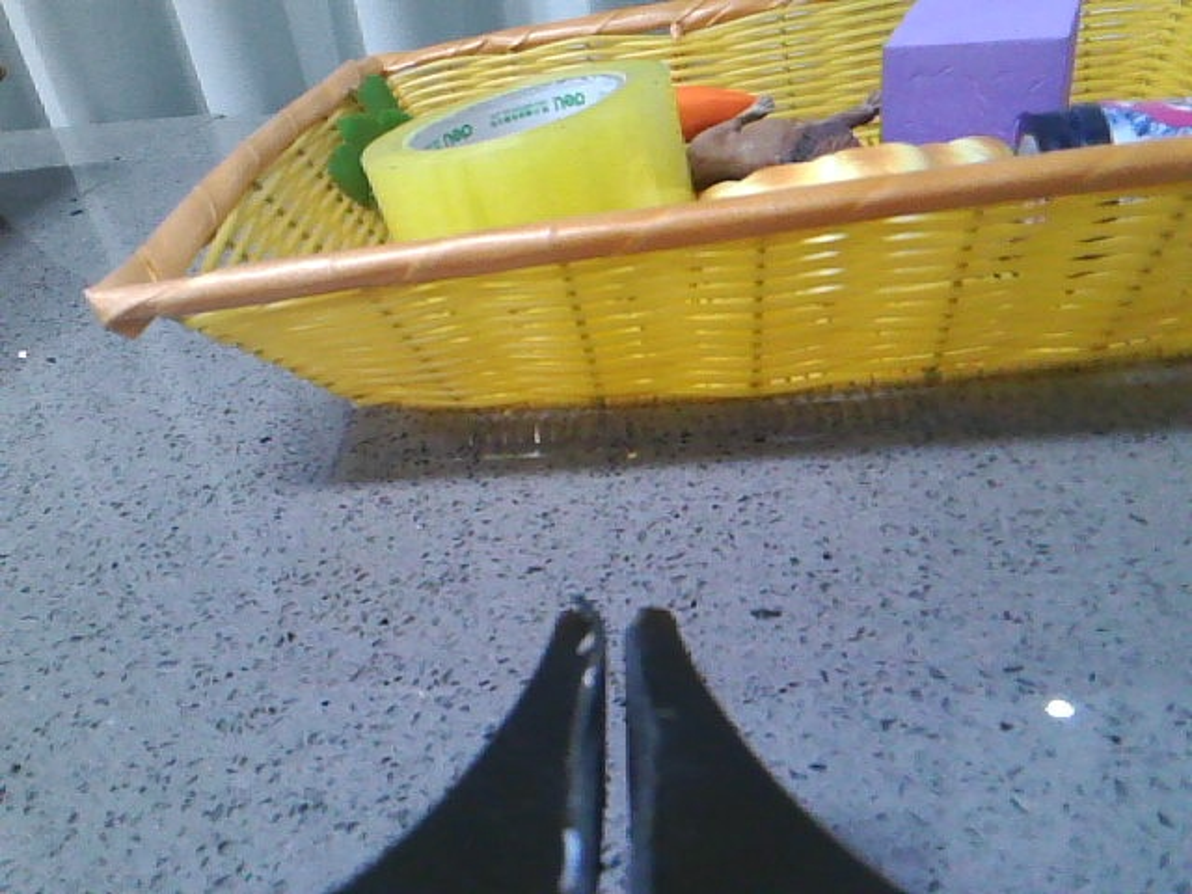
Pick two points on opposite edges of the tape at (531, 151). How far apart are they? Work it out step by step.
Physical span ~ 10.8 cm
Opposite edges: (365, 172), (680, 127)
Span in the image = sqrt((680 - 365)**2 + (172 - 127)**2) = 318 px
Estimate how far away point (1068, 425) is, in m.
0.234
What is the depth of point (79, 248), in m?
0.454
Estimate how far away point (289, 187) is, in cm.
32.4
